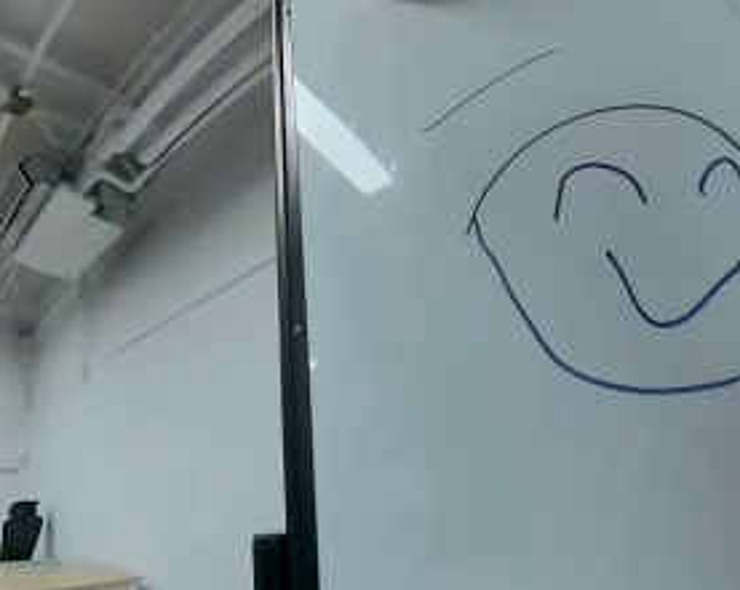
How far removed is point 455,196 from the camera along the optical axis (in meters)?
0.206

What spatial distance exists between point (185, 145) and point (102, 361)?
1609 millimetres

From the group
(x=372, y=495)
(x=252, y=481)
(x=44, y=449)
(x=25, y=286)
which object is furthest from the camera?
(x=25, y=286)

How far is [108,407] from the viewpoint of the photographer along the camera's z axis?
2233mm

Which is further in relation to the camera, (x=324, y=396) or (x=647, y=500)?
(x=324, y=396)

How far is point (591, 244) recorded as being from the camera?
16.4 cm

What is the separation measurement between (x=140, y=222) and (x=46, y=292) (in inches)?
68.01

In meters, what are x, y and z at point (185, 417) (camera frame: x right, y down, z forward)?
(-0.892, 0.566, 1.748)

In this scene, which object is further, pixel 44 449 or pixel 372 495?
pixel 44 449

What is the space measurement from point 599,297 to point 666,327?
0.027 m

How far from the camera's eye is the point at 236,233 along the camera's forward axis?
196.7cm

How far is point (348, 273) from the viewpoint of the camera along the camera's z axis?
0.741ft

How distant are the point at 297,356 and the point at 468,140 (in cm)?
14.6

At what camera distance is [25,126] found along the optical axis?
1967 mm

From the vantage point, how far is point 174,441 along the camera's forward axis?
173.4cm

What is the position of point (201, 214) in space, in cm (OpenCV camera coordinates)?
(-92.3, -48.7, 220.8)

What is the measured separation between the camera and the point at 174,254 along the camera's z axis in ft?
7.376

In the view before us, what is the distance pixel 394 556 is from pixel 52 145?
302.7 cm

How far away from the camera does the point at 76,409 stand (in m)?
2.526

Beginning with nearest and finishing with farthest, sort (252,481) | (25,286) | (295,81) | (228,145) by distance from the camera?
1. (295,81)
2. (252,481)
3. (228,145)
4. (25,286)

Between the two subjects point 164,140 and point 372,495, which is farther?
point 164,140

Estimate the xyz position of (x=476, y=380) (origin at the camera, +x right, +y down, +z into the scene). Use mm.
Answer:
(46, 34, 168)

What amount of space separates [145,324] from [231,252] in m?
0.811
